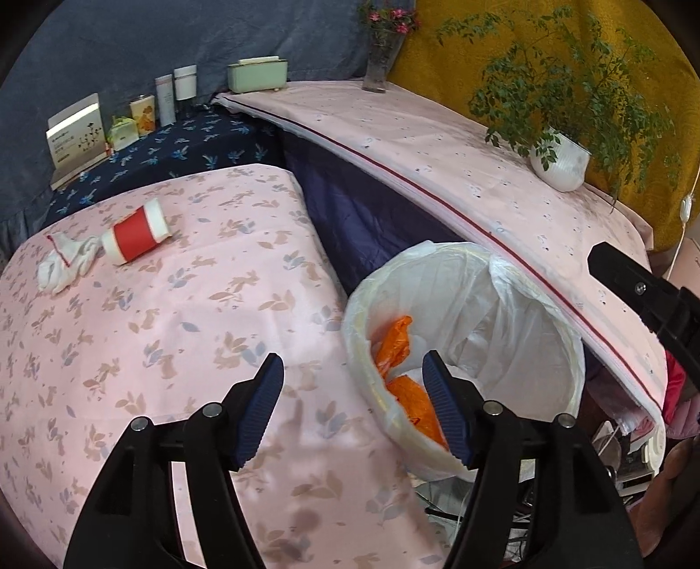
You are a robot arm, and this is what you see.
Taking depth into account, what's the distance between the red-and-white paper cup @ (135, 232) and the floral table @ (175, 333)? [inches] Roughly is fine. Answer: Approx. 5 inches.
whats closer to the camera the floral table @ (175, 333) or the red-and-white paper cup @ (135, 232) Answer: The floral table.
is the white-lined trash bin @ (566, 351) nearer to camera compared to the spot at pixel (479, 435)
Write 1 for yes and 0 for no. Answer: 0
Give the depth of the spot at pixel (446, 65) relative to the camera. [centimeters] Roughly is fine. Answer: Approx. 72 centimeters.
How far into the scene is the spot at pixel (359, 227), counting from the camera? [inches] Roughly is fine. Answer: Approx. 29 inches.
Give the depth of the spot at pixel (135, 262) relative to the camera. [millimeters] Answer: Approx. 245 millimeters.
